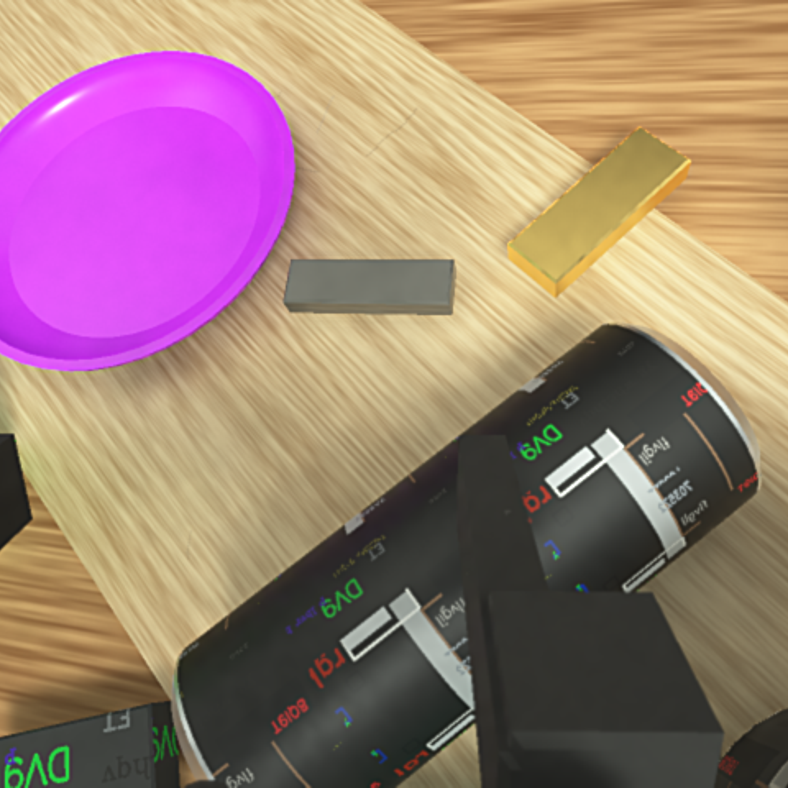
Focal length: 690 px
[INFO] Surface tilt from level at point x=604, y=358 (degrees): 33°
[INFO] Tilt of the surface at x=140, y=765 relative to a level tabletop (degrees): 0°
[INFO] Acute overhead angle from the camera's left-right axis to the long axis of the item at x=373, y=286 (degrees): 7°
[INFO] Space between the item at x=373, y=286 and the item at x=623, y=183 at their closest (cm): 1.7 centimeters
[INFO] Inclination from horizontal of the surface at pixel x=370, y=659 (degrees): 12°
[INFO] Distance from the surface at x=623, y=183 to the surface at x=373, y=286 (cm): 8.2 centimeters
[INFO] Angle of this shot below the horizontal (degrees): 66°
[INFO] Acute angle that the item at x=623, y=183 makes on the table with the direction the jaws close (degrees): 42°
